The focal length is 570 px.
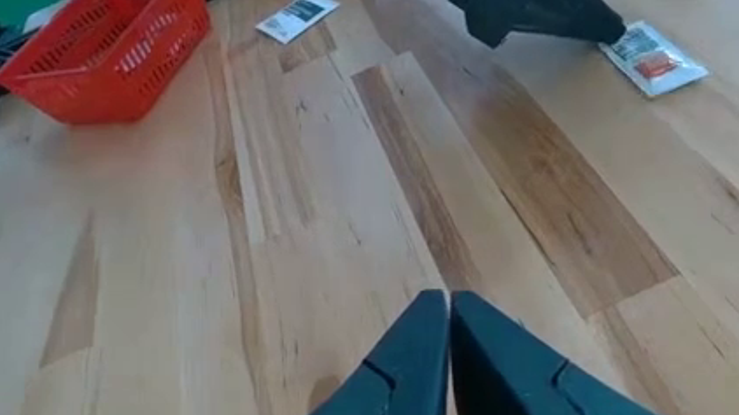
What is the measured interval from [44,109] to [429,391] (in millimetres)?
480

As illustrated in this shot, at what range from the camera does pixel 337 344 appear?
0.254m

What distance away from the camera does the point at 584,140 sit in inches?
11.12

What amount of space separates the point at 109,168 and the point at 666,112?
0.361m

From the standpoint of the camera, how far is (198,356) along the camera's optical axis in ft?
0.907

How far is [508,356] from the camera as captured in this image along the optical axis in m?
0.075

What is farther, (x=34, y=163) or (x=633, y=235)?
(x=34, y=163)

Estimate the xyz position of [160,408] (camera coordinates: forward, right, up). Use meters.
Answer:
(0.264, -0.096, -0.092)

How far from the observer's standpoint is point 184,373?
272 mm

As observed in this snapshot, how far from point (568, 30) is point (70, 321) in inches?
12.74

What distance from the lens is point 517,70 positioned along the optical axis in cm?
33.4

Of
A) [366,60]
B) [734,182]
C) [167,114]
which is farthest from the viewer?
[167,114]

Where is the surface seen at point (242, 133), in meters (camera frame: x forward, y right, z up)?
(0.388, -0.084, 0.049)

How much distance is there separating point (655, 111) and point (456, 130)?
10.4cm

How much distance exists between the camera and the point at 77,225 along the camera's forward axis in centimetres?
38.2

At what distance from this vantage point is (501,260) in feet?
0.831

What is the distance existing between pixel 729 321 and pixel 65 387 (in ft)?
1.000

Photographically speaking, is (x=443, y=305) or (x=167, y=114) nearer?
(x=443, y=305)

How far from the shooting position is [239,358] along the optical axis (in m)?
0.267

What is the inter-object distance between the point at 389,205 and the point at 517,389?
0.234 meters

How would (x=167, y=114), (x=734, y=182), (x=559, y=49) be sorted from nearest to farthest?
(x=734, y=182) → (x=559, y=49) → (x=167, y=114)

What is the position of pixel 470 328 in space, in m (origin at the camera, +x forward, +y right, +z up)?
(0.086, 0.016, -0.018)

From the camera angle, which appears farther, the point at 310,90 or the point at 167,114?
the point at 167,114
